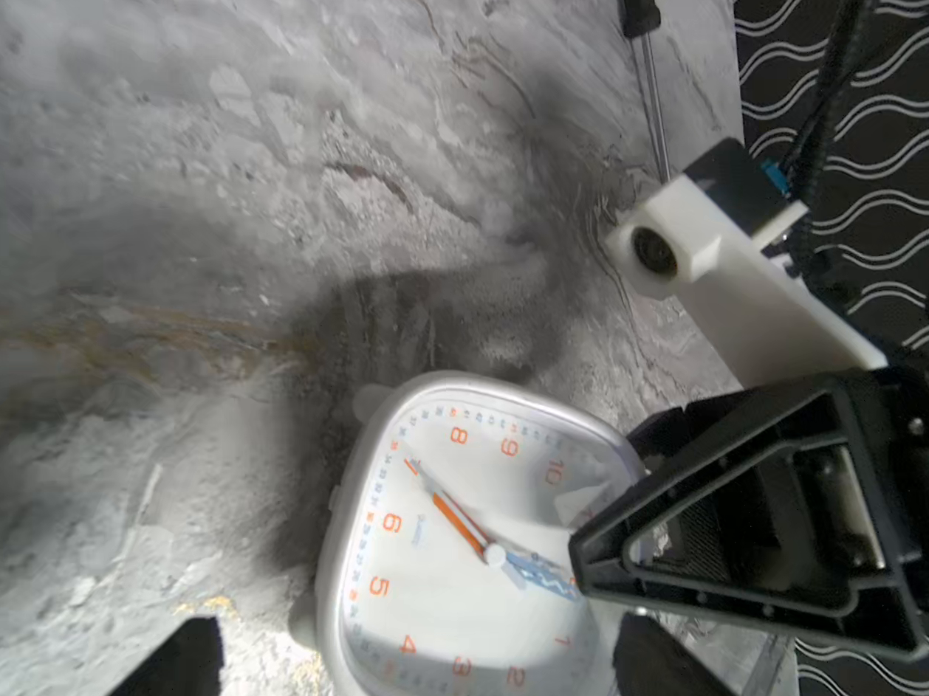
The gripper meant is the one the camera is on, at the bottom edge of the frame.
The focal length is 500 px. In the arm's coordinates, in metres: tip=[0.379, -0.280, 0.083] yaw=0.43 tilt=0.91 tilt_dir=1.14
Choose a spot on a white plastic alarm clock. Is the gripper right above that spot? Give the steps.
White plastic alarm clock: pixel (466, 642)
Where the gripper would land: (313, 594)
Error right in the image ≈ 0.042 m
Error up in the image ≈ -0.021 m
Image right, in the arm's axes = (cos(yaw), sin(yaw)) = (cos(0.43), sin(0.43)) = (0.909, 0.417)
Image up, in the arm's axes = (-sin(yaw), cos(yaw)) = (-0.417, 0.909)
Move = error right * image right + error up * image up = 0.042 * (0.909, 0.417) + (-0.021) * (-0.417, 0.909) = (0.047, -0.002) m
Goal = tip + move = (0.379, -0.280) + (0.047, -0.002) = (0.426, -0.282) m
Length of the move = sqrt(0.047^2 + (-0.002)^2) = 0.047 m
Lined up (within 0.02 m)? 0.047 >= 0.02, so no
